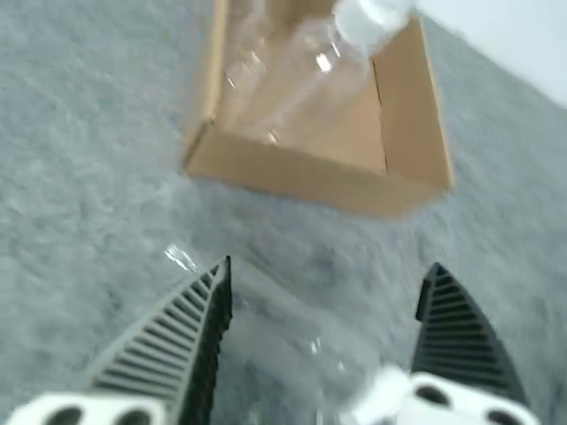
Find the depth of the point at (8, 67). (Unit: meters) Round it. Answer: about 0.19 m
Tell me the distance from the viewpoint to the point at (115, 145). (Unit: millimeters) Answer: about 198 mm
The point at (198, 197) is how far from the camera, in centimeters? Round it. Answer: about 20 cm
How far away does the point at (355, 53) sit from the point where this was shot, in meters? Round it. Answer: about 0.19 m
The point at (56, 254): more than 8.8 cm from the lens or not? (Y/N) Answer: Y
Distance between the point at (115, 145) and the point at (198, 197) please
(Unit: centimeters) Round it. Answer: about 5 cm
